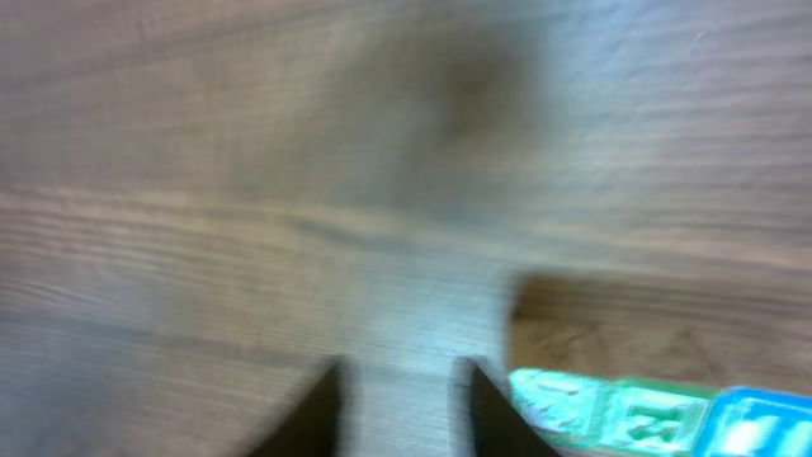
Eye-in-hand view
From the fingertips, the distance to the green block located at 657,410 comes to 0.09 m.
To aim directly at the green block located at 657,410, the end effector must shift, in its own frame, down.
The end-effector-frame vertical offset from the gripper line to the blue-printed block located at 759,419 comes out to 0.03 m down.
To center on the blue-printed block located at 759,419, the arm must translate right.
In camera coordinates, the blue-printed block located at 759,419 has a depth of 0.12 m.
